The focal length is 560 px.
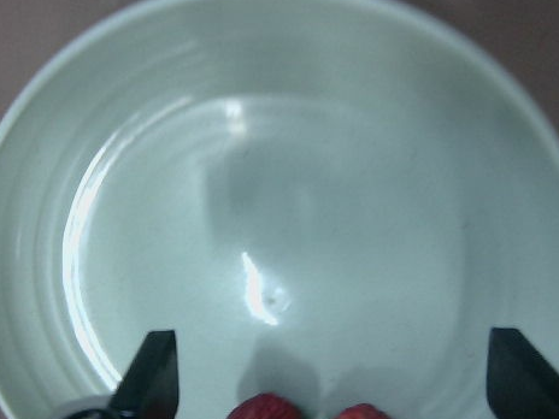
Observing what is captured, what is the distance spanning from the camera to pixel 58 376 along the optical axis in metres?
0.204

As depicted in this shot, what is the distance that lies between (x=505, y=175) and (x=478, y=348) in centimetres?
6.3

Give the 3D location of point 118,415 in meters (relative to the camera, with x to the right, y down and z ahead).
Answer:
(-0.031, 0.040, 0.108)

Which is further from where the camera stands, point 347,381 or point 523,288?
point 347,381

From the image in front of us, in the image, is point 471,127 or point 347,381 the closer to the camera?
point 471,127

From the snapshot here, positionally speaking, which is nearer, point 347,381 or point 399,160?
point 399,160

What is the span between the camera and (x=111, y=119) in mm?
173

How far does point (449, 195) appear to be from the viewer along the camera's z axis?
172mm

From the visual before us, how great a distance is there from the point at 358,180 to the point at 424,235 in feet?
0.093

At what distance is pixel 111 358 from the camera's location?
0.207m

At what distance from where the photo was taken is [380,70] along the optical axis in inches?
6.21

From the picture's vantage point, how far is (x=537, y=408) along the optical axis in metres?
0.118

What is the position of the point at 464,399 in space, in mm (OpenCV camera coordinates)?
(65, 66, 195)

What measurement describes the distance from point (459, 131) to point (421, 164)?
15 mm

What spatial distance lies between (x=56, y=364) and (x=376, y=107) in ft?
0.470

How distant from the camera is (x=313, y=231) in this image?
0.185 metres

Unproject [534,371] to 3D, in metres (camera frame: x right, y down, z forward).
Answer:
(0.056, 0.035, 0.121)

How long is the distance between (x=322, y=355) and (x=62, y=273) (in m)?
0.095

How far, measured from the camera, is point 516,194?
16.4cm

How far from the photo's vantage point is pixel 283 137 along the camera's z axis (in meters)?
0.174

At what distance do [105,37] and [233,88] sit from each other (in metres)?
0.038
